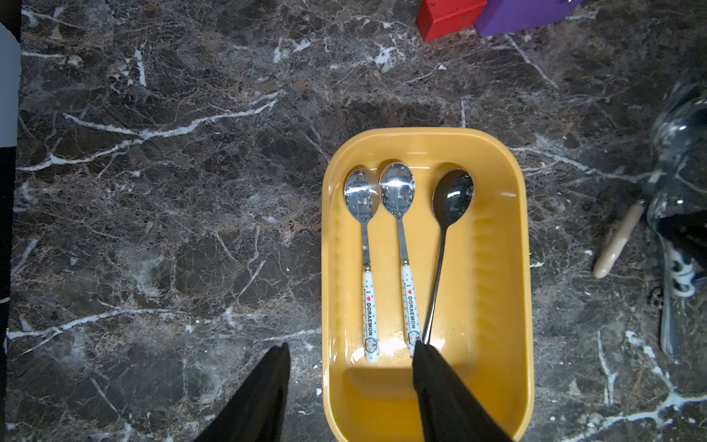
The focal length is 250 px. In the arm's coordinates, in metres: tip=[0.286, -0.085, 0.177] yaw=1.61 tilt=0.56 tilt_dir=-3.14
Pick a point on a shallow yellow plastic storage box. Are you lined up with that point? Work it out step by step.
Shallow yellow plastic storage box: at (482, 332)
Spot straight below the gripper: (345, 282)
Offset right in the image: about 0.136 m
Offset up in the image: about -0.047 m
Image right, in the arm's axes = (cos(yaw), sin(yaw)) = (cos(1.61), sin(1.61)) = (-0.039, 0.999)
Image up, in the arm's axes = (-sin(yaw), cos(yaw)) = (-0.999, -0.039)
Move = offset right * image right + offset up * image up = 0.136 * (-0.039, 0.999) + (-0.047) * (-0.999, -0.039) = (0.042, 0.138) m
Target = tip + move = (0.286, -0.085) + (0.042, 0.138) = (0.328, 0.053) m
Length of the move = sqrt(0.042^2 + 0.138^2) = 0.144 m
Lined up (within 0.02 m)? 0.144 >= 0.02, so no
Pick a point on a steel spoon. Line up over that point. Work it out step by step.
Steel spoon: at (396, 178)
Spot straight below the gripper: (345, 282)
Offset right in the image: about 0.051 m
Offset up in the image: about 0.095 m
Image right, in the arm's axes = (cos(yaw), sin(yaw)) = (cos(1.61), sin(1.61)) = (-0.039, 0.999)
Image up, in the arm's axes = (-sin(yaw), cos(yaw)) = (-0.999, -0.039)
Move = offset right * image right + offset up * image up = 0.051 * (-0.039, 0.999) + 0.095 * (-0.999, -0.039) = (-0.097, 0.047) m
Target = tip + move = (0.286, -0.085) + (-0.097, 0.047) = (0.189, -0.038) m
Length of the move = sqrt((-0.097)^2 + 0.047^2) = 0.108 m
Lined up to begin with (within 0.02 m)? 0.108 >= 0.02, so no
